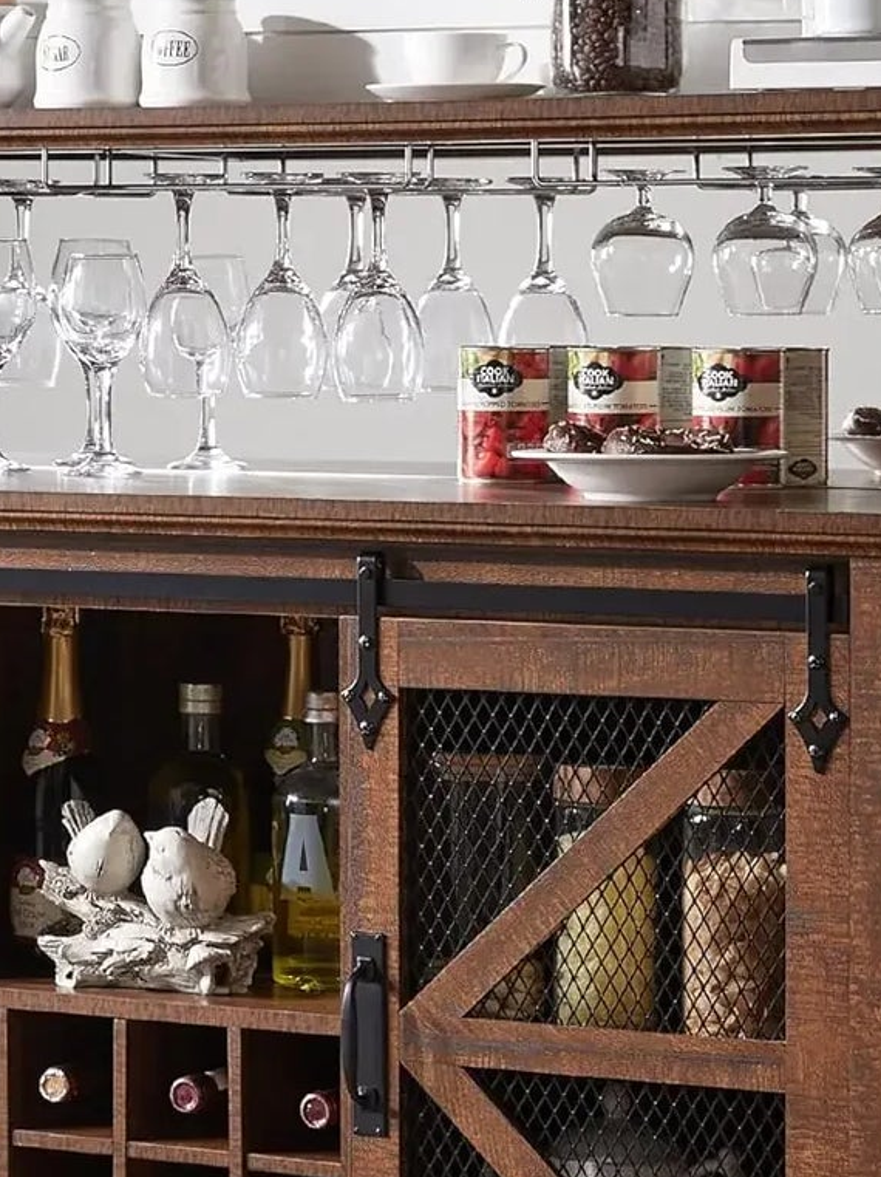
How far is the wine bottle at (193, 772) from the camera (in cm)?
403.9
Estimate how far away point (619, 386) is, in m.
3.744
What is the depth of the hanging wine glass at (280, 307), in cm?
390.6
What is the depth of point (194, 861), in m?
3.891
